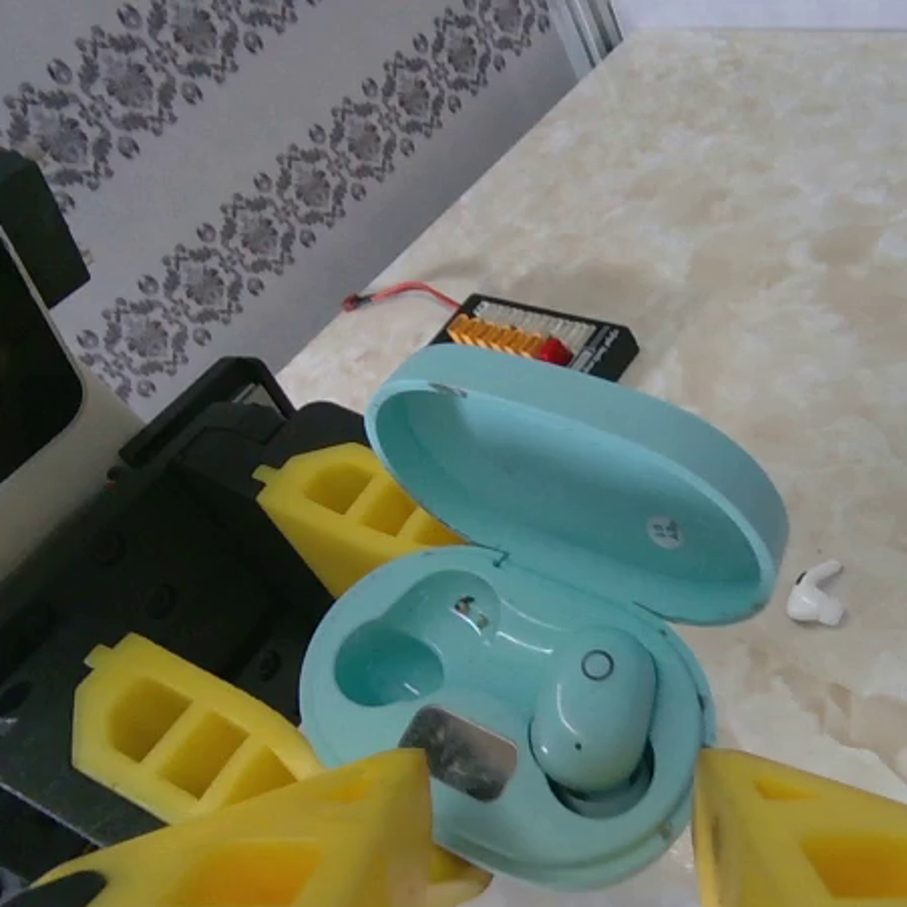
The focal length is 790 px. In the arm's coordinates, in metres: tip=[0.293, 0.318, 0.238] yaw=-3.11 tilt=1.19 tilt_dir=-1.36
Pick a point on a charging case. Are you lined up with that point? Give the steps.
Charging case: at (517, 694)
Going straight down, the gripper lands at: (570, 795)
Error right in the picture ≈ -0.007 m
Error up in the picture ≈ 0.014 m
Picture right, in the arm's axes = (cos(yaw), sin(yaw)) = (cos(-3.11), sin(-3.11)) = (-1.000, -0.032)
Picture up, in the arm's axes = (-sin(yaw), cos(yaw)) = (0.032, -1.000)
Move = error right * picture right + error up * picture up = -0.007 * (-1.000, -0.032) + 0.014 * (0.032, -1.000) = (0.007, -0.014) m
Goal = tip + move = (0.293, 0.318) + (0.007, -0.014) = (0.300, 0.304) m
Length of the move = sqrt(0.007^2 + (-0.014)^2) = 0.016 m
Lined up (within 0.02 m)? 0.016 < 0.02, so yes
